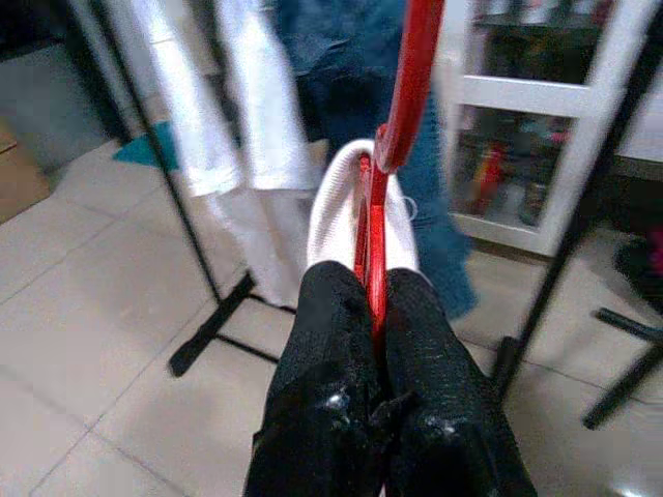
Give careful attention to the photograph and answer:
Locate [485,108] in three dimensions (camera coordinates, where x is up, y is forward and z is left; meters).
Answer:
(0.316, 0.971, -0.358)

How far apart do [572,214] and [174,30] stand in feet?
1.717

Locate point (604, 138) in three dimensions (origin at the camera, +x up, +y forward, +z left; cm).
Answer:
(11.6, 45.7, -30.0)

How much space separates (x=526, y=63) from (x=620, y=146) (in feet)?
1.691

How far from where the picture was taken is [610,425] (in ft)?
2.755

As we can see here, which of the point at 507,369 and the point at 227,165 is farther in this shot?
the point at 507,369

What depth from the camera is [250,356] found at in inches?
39.12

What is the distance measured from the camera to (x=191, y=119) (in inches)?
18.86

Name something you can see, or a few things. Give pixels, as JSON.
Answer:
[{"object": "red hanger", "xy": [399, 115]}]

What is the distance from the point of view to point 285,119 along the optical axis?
0.418 metres

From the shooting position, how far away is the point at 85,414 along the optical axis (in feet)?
3.011

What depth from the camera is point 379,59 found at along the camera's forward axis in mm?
347

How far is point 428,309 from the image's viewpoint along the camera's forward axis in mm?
77

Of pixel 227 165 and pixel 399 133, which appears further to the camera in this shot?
pixel 227 165

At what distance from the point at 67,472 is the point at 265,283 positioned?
0.564 metres

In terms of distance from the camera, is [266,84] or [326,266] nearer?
[326,266]

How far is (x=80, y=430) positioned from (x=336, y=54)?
0.945m

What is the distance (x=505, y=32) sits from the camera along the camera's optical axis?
2.858 ft
